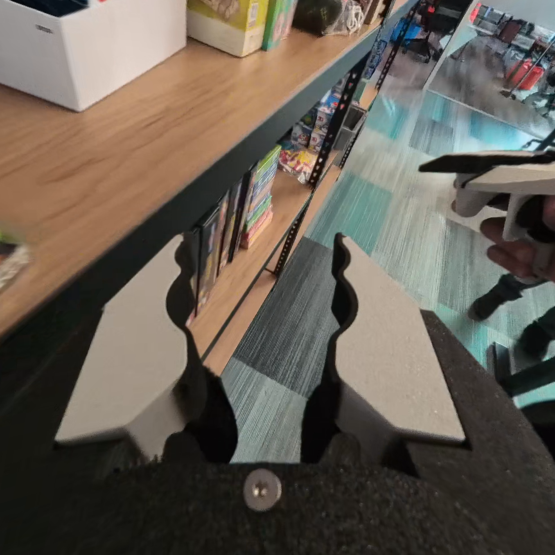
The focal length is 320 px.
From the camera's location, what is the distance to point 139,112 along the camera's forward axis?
28.6 centimetres

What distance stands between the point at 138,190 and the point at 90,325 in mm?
169

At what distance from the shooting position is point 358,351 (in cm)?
8.0

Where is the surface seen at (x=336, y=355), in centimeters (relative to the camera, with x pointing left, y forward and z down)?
(-1.4, 7.9, 1.9)

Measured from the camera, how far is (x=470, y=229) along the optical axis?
2508mm

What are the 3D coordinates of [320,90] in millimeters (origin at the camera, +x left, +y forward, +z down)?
(-67, 512, -308)

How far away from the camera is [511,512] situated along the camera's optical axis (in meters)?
0.053

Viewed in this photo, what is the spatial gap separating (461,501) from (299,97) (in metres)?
0.467

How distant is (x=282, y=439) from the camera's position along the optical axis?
1.274 metres

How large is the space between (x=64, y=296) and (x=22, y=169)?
106 mm

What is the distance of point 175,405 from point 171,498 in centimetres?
2.1

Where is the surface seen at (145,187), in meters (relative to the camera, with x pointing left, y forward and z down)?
(0.100, 0.230, -0.068)

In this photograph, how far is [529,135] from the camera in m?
4.130

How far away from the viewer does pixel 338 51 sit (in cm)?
52.7

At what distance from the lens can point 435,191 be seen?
2727 mm

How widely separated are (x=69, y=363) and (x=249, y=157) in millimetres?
327

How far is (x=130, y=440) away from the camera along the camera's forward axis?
0.200ft
